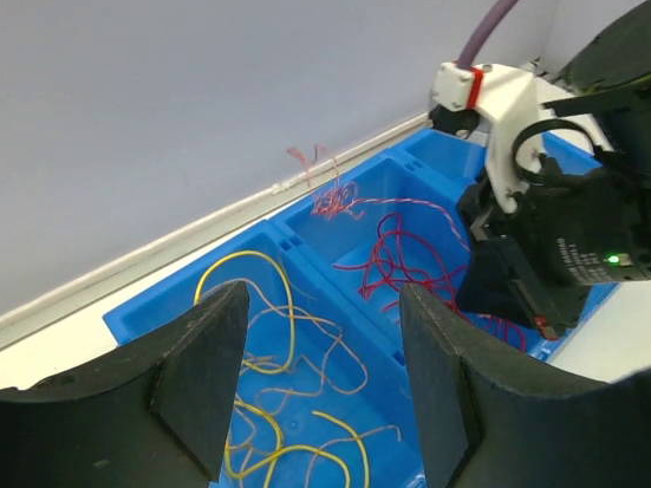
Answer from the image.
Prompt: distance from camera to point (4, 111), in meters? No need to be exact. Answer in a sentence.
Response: It's about 0.37 m away.

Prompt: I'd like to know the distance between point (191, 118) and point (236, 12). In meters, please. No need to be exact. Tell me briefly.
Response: 0.11 m

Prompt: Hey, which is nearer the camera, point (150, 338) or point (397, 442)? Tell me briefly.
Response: Should be point (150, 338).

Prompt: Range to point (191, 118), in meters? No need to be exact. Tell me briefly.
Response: Roughly 0.48 m.

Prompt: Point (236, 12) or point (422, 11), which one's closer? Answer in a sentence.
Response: Point (236, 12) is in front.

